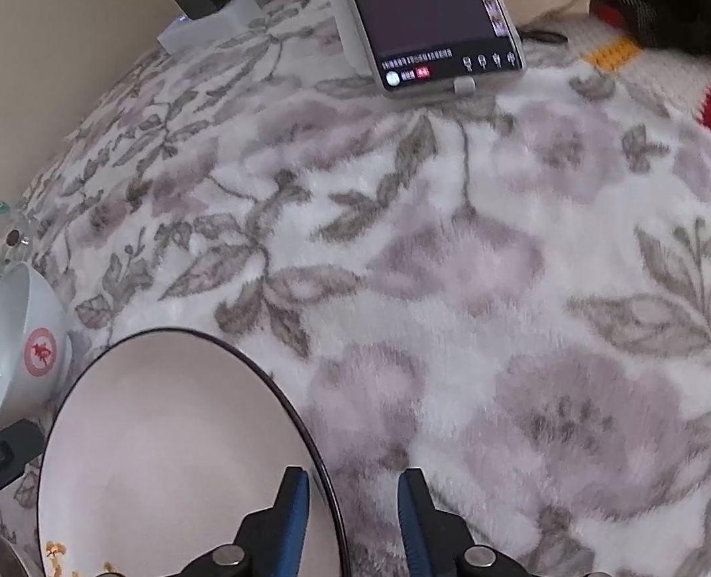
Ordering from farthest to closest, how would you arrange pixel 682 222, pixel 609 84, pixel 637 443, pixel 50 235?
pixel 50 235
pixel 609 84
pixel 682 222
pixel 637 443

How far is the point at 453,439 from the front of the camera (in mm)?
125

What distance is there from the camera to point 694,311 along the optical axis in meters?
0.112

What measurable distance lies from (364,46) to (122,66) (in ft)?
1.527

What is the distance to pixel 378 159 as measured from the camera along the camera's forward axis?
18.7 centimetres

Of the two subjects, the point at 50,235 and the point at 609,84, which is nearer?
the point at 609,84

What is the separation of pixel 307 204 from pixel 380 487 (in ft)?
0.419

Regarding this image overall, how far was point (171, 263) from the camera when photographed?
208 millimetres

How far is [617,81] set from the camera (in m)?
0.166

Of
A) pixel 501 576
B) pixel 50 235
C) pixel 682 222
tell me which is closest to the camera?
pixel 501 576

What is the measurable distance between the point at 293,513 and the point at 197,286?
13.6 cm

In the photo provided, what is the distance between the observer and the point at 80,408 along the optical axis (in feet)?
0.535

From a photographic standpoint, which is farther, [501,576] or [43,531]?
[43,531]

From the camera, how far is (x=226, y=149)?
23.4 cm

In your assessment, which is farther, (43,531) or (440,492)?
(43,531)

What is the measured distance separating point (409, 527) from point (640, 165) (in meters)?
0.172

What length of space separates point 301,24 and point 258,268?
9.46 inches

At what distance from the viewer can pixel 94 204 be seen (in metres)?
0.283

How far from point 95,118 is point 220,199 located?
0.341 m

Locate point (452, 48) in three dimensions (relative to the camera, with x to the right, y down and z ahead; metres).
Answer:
(0.047, -0.122, 0.174)

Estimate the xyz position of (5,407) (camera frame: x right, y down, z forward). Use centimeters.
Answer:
(-19.3, 5.3, 15.5)

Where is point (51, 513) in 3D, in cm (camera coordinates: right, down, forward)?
(-16.3, 10.9, 14.6)

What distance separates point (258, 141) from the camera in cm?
22.4
